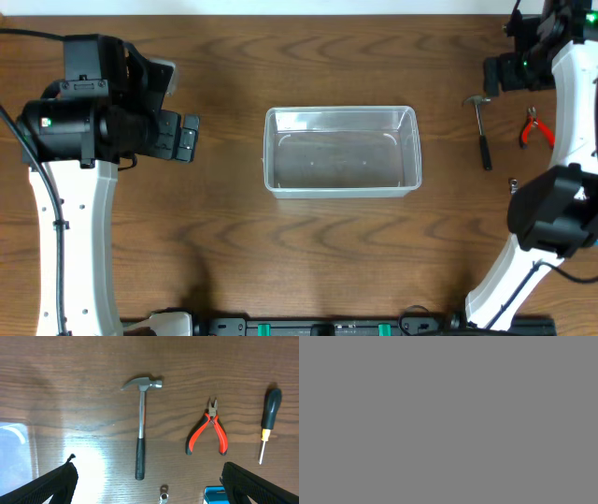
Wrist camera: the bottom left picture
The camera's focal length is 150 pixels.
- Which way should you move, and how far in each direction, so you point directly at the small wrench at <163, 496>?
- right: 0.029 m / down: 0.194 m
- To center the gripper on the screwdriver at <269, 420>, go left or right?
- right
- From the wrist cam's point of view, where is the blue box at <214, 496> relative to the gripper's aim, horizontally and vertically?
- right: 0.134 m / down: 0.196 m
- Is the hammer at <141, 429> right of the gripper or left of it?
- left
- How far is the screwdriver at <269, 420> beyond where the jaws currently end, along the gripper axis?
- 0.182 m
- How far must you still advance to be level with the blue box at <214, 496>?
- 0.140 m
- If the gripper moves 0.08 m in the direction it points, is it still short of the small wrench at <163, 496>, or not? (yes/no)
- yes
